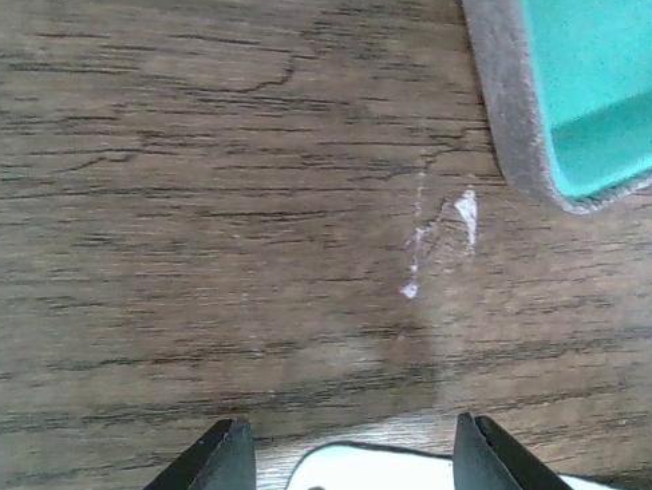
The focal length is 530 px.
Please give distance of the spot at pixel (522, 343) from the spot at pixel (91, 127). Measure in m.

About 0.089 metres apart.

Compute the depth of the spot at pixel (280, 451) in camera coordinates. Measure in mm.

Somewhere near 100 millimetres.

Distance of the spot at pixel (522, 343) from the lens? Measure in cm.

Around 10.7 centimetres.

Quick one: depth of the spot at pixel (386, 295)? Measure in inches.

Estimated at 3.8 inches.

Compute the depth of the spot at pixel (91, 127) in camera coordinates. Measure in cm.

I'd estimate 8.1 centimetres.

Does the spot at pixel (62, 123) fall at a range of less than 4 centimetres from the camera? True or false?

false

